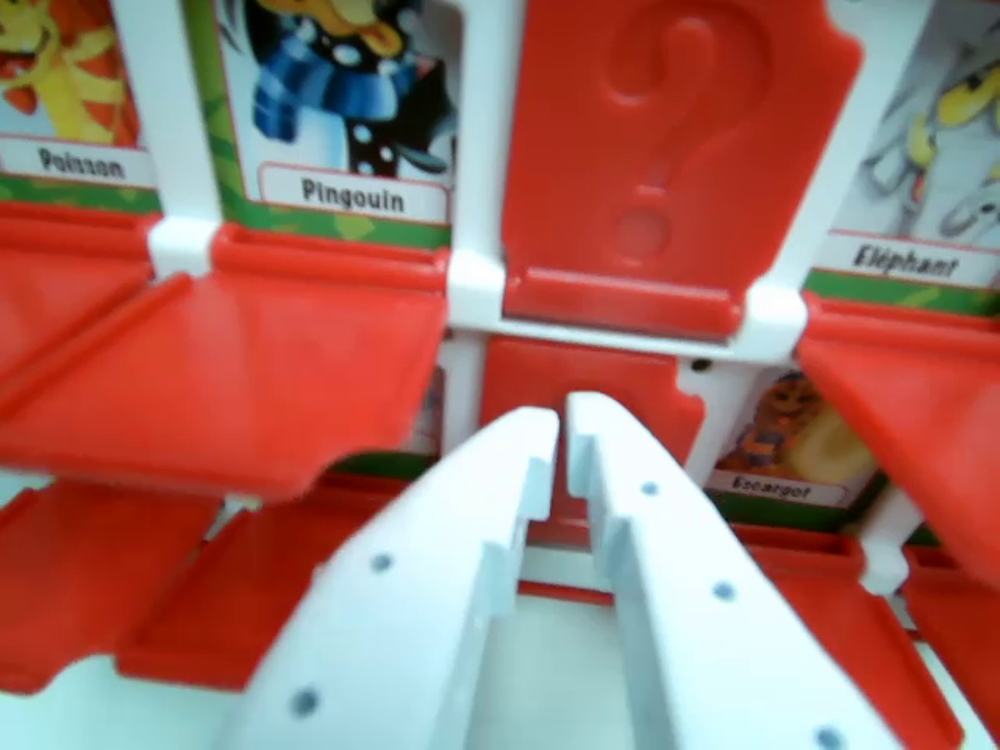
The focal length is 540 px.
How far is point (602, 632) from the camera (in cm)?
9.7
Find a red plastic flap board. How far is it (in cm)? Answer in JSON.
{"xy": [675, 121], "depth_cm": 4.7}
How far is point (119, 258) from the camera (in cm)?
5.7
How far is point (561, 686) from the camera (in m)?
0.10
